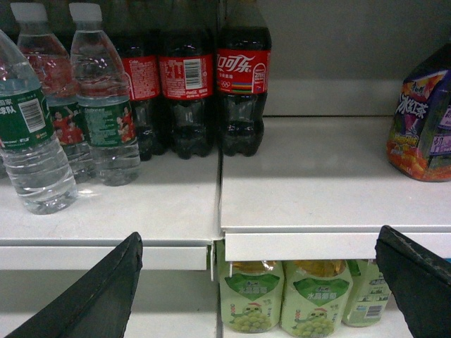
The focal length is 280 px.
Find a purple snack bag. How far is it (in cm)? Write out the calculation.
Pixel: (423, 120)
Endpoints: (418, 65), (418, 179)
Apparent size = 179 - 65 = 114 px
Physical size: about 15.1 cm
Distance from the camera = focal length * physical size / apparent size = 280 * 15.1 / 114 = 37.1 cm
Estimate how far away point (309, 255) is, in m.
0.310
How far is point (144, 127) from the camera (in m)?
0.419
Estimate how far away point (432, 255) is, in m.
0.079
